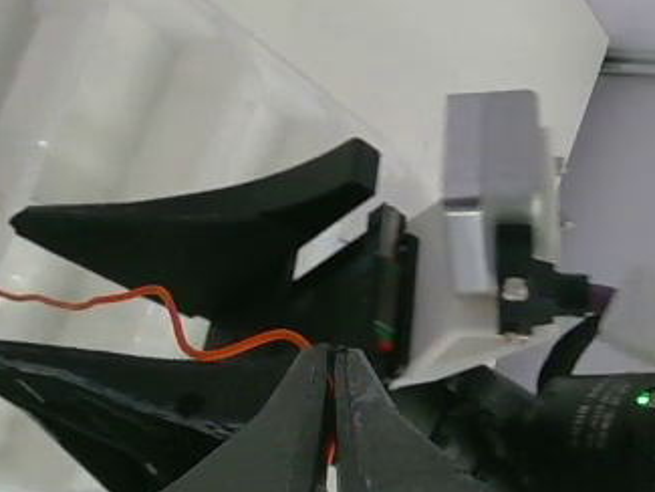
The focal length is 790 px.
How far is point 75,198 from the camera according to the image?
0.529m

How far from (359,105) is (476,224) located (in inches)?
21.48

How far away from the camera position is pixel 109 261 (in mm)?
277

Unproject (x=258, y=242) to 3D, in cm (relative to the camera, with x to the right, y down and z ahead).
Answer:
(-2.2, -0.1, 26.2)

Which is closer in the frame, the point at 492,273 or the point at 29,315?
the point at 492,273

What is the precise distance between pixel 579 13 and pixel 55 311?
720mm

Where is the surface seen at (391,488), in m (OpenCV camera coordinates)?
(0.007, 0.024, 0.079)

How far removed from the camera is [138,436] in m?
0.236

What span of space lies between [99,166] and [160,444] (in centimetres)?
33.8

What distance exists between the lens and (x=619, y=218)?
101.3 centimetres

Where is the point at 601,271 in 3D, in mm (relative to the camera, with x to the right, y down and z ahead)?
(351, 33, 1007)

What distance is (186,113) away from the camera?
54.0 cm

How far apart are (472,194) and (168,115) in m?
0.403

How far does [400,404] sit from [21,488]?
35.7cm

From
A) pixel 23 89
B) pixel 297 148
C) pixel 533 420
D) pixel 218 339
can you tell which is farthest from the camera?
pixel 297 148

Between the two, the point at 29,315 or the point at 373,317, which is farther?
the point at 29,315

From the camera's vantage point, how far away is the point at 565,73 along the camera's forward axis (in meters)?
0.959

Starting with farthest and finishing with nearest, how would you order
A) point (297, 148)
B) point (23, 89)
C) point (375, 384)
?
point (297, 148), point (23, 89), point (375, 384)

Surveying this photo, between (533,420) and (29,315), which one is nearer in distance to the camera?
(533,420)

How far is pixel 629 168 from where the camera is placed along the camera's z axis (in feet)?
3.363

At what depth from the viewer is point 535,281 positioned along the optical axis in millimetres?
186

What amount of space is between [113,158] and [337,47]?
0.762 feet

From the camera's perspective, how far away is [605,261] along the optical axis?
1007 mm
